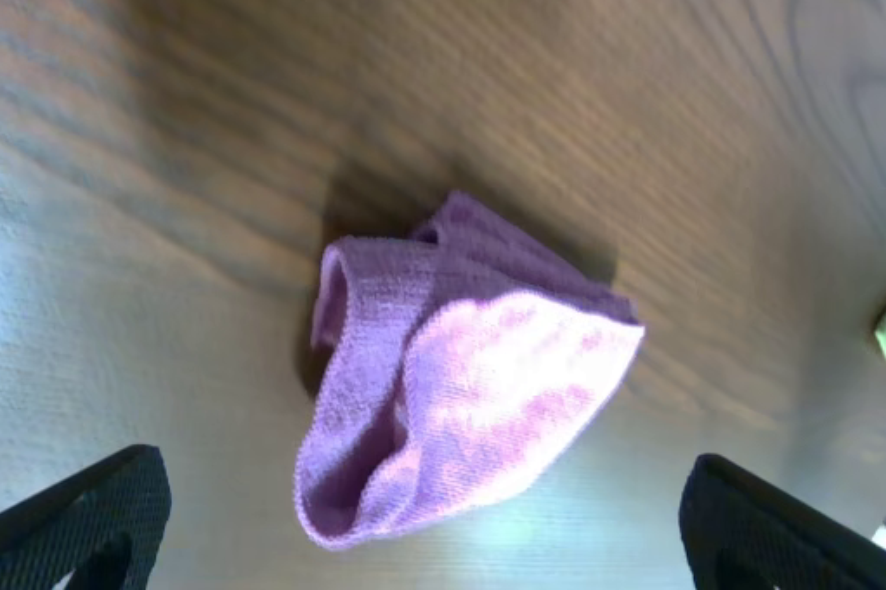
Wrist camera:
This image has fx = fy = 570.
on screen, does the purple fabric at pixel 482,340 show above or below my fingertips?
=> Above.
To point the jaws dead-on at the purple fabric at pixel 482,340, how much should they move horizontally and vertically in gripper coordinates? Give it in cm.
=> 2.4 cm to the right, 4.1 cm down.
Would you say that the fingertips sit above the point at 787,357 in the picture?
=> No.
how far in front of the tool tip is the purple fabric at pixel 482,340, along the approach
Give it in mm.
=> Approx. 107 mm.
